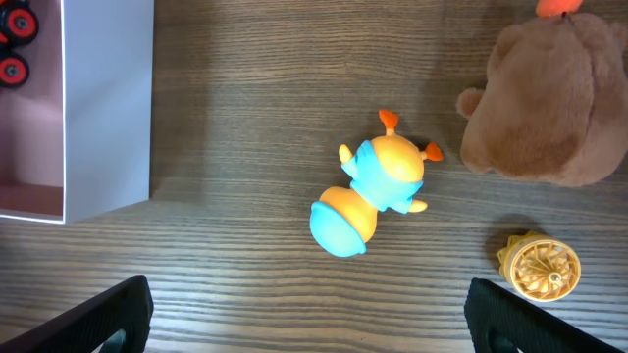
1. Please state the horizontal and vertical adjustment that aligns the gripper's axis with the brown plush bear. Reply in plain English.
Aiming the tool tip at the brown plush bear without moving forward requires 13.5 centimeters to the right and 3.7 centimeters up.
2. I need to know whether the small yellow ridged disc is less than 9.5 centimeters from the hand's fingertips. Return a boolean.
False
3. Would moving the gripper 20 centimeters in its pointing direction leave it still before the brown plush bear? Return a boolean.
False
